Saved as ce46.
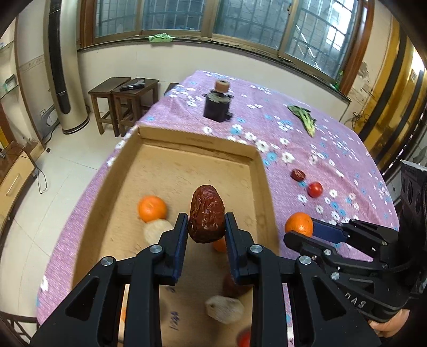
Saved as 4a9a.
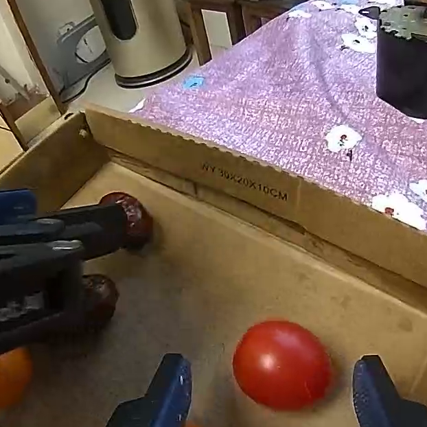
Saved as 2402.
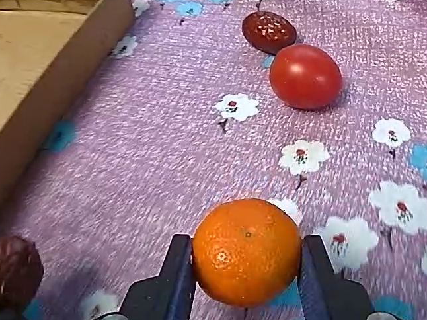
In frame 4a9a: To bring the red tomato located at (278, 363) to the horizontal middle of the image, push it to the left.
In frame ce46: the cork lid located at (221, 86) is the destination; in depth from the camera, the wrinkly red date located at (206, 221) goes farther
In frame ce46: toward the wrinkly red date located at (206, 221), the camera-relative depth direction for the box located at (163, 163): closer
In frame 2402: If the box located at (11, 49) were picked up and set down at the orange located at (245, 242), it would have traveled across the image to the right.
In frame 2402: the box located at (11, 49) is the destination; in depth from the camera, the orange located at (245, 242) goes farther
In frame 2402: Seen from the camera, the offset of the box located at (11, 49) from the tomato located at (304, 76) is 203 mm to the left, 42 mm up and 92 mm forward.
